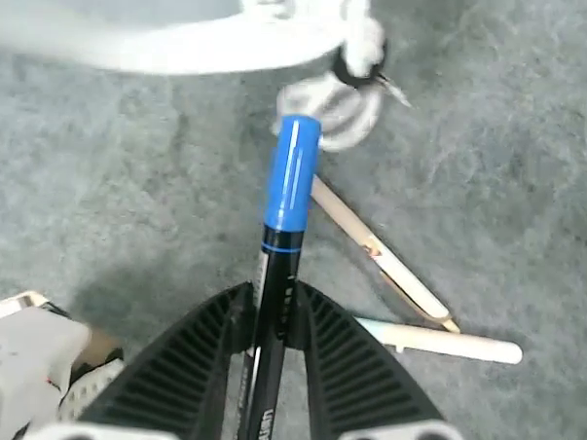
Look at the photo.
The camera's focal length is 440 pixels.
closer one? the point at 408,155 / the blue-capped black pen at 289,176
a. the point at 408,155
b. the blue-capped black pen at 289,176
b.
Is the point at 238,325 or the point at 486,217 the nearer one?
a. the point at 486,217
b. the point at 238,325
b.
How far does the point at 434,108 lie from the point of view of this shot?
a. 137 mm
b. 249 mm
b.
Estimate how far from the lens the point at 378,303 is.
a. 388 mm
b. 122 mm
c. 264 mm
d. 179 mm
c.
